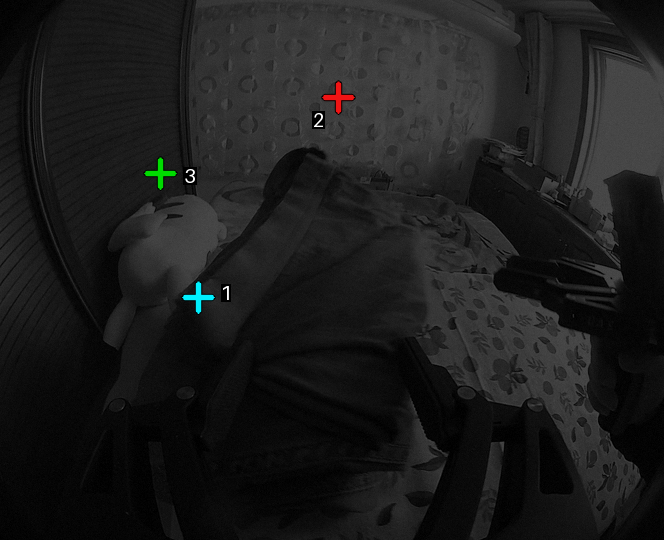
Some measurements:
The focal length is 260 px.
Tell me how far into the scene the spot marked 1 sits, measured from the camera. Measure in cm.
10.6 centimeters.
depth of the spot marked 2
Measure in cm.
146.7 centimeters.
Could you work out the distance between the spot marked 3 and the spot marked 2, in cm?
136.3 centimeters.
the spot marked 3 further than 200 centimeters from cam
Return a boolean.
False
